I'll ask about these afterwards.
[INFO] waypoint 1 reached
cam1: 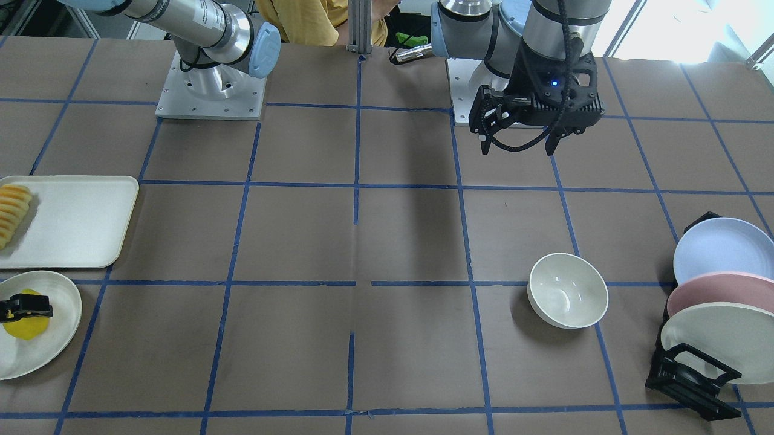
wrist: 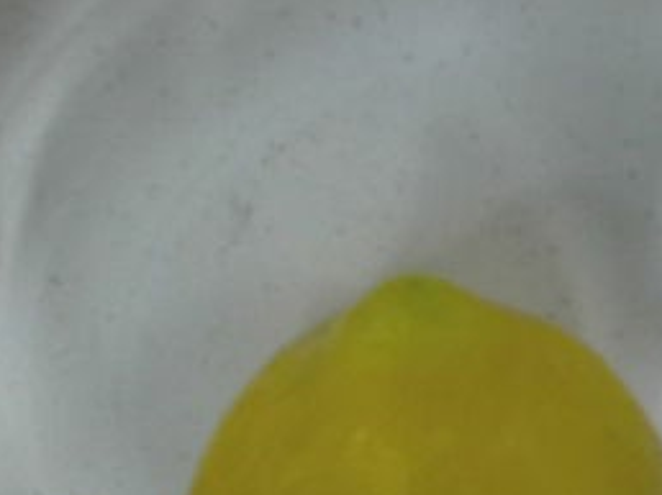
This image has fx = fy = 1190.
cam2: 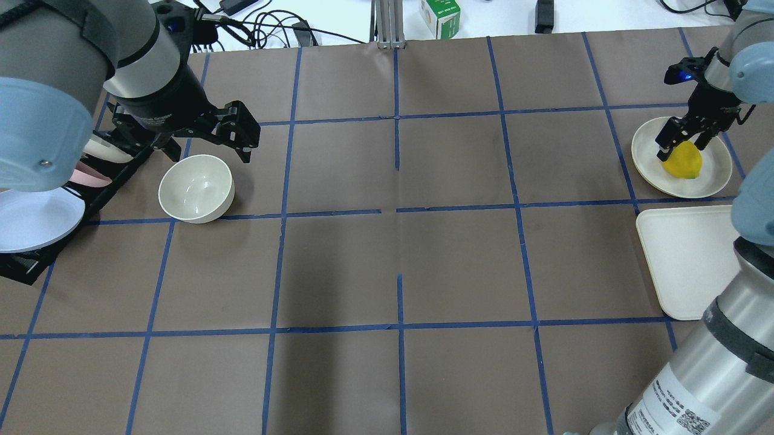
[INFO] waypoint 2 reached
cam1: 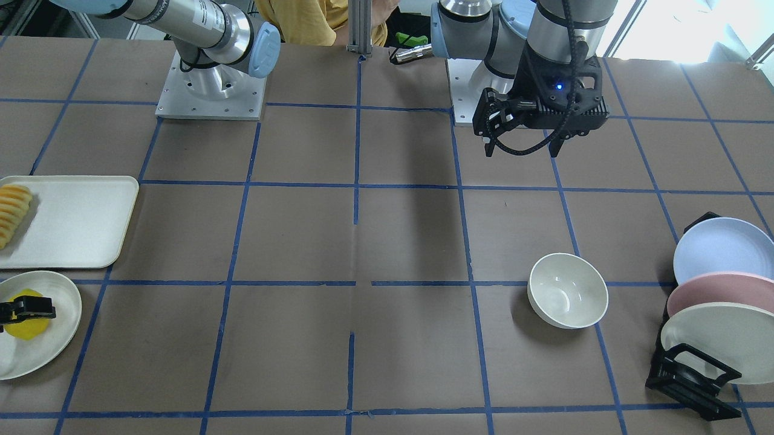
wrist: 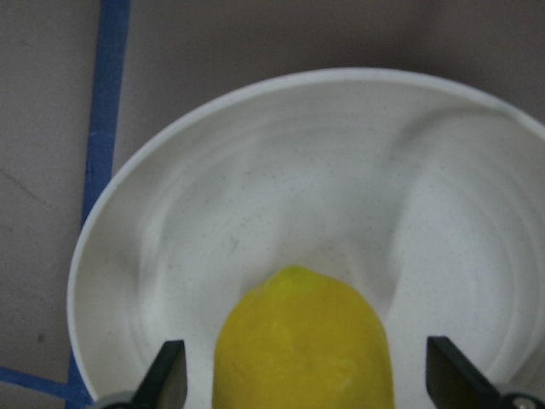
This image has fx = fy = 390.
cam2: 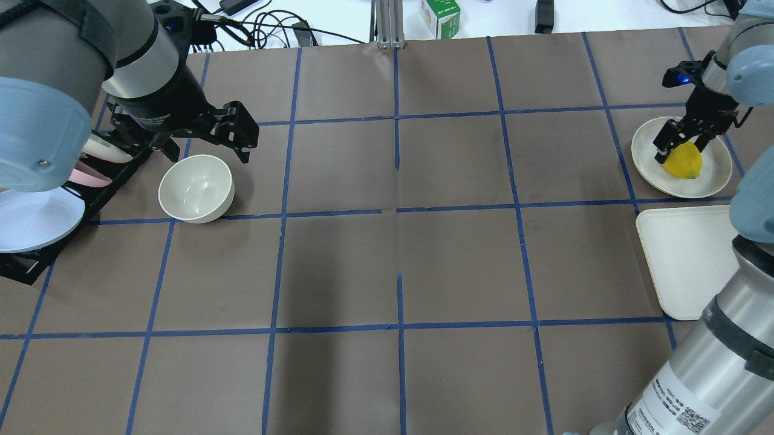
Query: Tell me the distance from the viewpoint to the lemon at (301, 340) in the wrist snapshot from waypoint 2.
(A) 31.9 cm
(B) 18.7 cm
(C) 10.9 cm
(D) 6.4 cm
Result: C
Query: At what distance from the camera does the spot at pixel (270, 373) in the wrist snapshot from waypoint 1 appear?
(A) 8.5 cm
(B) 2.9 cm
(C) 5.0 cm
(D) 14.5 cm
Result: D
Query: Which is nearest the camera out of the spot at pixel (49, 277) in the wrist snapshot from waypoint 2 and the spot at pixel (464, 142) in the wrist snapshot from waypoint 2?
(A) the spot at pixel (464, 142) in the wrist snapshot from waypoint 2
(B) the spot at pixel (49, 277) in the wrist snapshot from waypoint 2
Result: A
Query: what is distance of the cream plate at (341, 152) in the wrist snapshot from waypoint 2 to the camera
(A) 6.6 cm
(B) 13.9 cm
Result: B
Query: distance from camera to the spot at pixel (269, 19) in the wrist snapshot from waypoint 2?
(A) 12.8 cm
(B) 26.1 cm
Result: A
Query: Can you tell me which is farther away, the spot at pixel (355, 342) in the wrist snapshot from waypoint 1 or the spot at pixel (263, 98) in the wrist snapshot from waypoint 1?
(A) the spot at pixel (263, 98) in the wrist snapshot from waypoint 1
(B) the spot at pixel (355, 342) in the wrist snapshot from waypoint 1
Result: A
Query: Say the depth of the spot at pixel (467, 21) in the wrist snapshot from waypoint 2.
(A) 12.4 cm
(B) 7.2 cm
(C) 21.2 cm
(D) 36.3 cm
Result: A
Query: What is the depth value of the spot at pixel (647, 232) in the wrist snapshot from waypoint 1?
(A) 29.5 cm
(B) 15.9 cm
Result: B
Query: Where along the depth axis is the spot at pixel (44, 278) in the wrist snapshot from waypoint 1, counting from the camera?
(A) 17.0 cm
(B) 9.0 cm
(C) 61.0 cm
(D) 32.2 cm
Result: A
